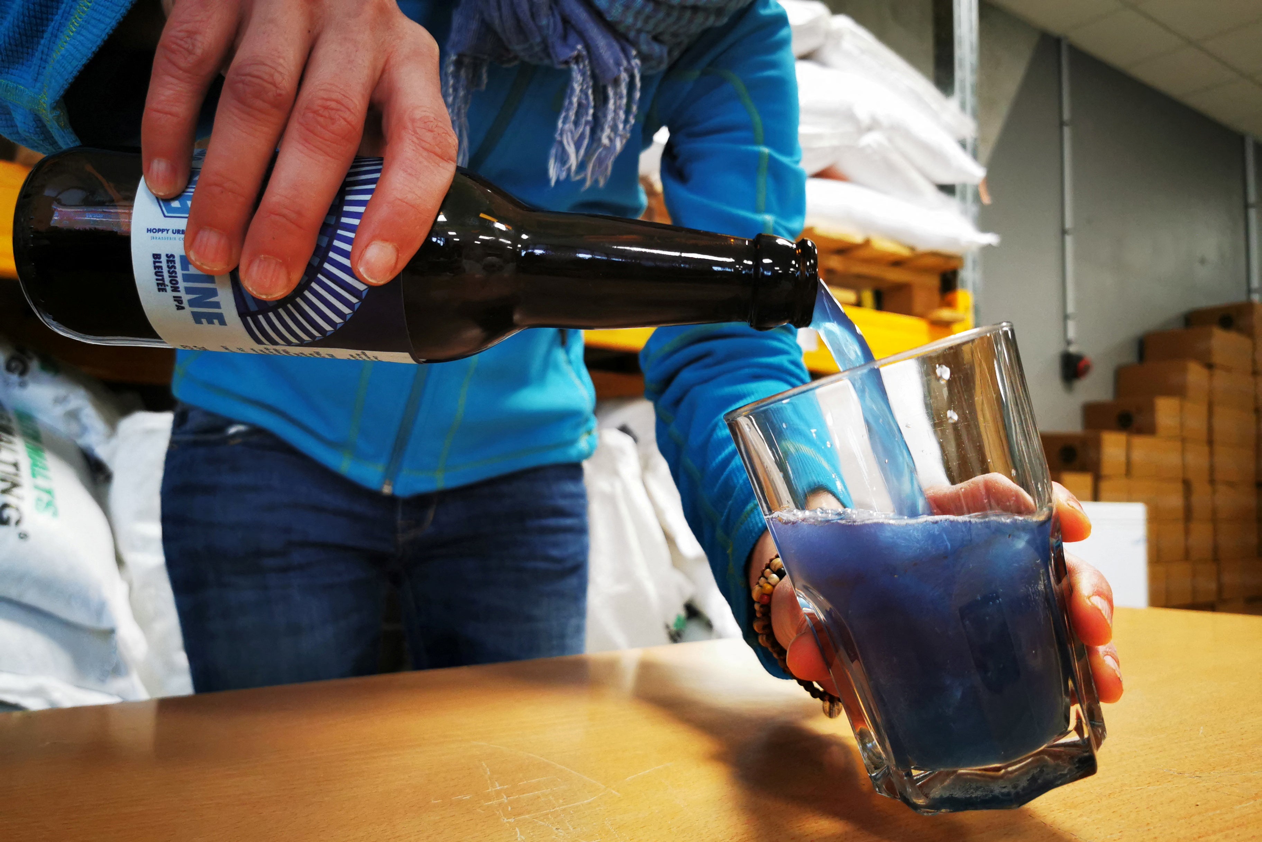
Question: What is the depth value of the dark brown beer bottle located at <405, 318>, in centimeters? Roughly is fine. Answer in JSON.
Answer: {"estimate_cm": 28}

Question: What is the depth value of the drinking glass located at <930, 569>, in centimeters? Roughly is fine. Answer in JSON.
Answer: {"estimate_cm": 24}

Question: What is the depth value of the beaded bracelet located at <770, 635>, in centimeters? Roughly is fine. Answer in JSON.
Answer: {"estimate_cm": 34}

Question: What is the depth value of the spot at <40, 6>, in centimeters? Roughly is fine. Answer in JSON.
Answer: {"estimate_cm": 29}

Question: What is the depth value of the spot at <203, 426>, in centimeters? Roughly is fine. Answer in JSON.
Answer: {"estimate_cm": 45}

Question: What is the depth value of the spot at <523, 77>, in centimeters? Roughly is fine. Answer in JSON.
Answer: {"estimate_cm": 45}

